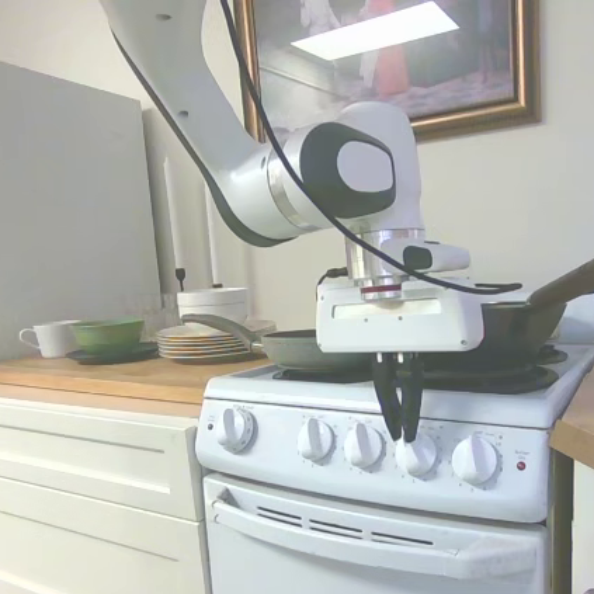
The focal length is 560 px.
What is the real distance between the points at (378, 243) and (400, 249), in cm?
2.5
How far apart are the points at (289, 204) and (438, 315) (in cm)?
17.6
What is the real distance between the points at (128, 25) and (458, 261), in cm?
33.9
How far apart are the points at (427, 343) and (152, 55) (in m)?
0.349
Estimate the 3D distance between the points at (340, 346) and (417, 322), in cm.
10.8
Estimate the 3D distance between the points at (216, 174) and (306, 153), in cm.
12.0
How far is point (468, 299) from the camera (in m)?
0.538
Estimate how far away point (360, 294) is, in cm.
60.4
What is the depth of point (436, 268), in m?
0.530
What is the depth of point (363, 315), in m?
0.606
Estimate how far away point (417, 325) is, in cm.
56.5
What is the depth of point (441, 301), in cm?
54.5
